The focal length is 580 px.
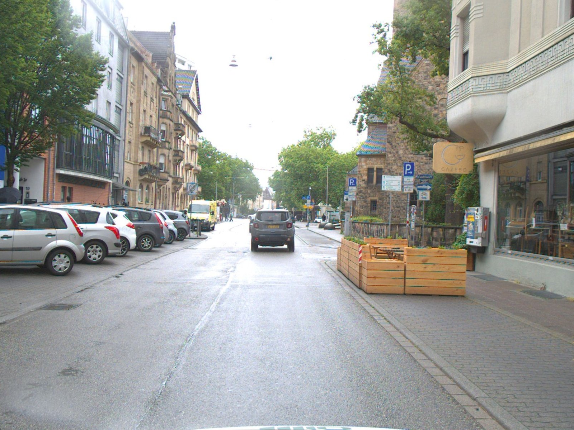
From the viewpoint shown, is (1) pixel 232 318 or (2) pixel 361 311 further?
(2) pixel 361 311

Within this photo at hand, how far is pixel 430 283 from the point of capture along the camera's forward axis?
37.8ft

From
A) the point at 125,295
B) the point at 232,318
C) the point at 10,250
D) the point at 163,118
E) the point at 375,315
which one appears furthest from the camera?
the point at 163,118

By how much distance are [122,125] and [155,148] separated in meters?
11.1

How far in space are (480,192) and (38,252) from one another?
1192cm

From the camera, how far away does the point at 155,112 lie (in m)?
67.7

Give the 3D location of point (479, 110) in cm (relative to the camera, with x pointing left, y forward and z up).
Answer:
(-518, 1568, 269)

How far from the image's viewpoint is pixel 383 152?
52.6 m

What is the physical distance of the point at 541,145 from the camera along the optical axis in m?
12.7

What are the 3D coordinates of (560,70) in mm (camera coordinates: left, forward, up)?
(-5850, 12510, 2960)

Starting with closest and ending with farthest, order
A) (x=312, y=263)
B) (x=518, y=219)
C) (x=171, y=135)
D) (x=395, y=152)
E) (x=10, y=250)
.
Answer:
(x=10, y=250) < (x=518, y=219) < (x=312, y=263) < (x=395, y=152) < (x=171, y=135)

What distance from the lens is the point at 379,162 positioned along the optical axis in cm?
5257

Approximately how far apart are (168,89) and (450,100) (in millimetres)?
61569

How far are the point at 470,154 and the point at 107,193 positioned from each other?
3812 centimetres

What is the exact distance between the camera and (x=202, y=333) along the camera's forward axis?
24.8 feet

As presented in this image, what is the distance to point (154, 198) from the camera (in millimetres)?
68985

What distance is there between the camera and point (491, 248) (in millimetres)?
15789

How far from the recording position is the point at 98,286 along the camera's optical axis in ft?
39.4

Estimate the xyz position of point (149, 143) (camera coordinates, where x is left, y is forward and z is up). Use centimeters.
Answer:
(1460, 6131, 721)

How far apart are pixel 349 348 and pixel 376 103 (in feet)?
87.2

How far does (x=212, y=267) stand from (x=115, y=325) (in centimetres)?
828

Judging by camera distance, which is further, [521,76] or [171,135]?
[171,135]

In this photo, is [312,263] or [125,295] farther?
[312,263]
